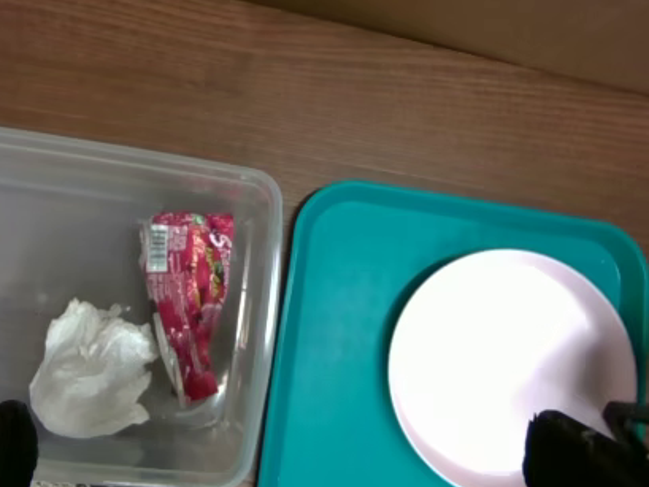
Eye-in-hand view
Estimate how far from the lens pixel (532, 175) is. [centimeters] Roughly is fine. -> 46 cm
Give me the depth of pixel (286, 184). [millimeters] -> 418 mm
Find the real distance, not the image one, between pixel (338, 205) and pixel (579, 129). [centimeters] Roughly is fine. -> 24 cm
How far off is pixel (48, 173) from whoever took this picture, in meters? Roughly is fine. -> 0.35 m
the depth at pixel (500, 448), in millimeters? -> 419 mm
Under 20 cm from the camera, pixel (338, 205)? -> No
